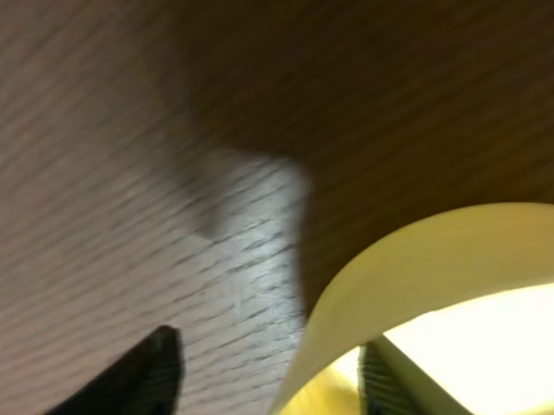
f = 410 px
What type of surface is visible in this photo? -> A brown wood-grain surface
which one closer to camera, the yellow bowl at (472, 289) or pixel (340, 289)? Use a full sentence. -> Of the two, the yellow bowl at (472, 289) and pixel (340, 289), the one nearest the camera is the yellow bowl at (472, 289).
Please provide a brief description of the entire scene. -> A rounded yellow container, resembling a bowl or cup, is partly visible at the lower right on a brown wood-grain surface. Two dark, blurred gripper tips appear at the bottom, one on either side of the container's rim. Shadows darken the upper part of the view, while the inside of the container is very bright.
pixel (290, 112) vs pixel (107, 410), which is further away
Use a full sentence. -> Comparing pixel (290, 112) with pixel (107, 410), the object at greater depth is pixel (290, 112).
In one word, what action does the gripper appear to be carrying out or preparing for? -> Grasping
For pixel (258, 145) and pixel (282, 367), which is farther from the camera? Use a full sentence. -> Between pixel (282, 367) and pixel (258, 145), the one that lies farther from the camera is pixel (282, 367).
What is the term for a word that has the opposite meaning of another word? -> Such a word is called an antonym.
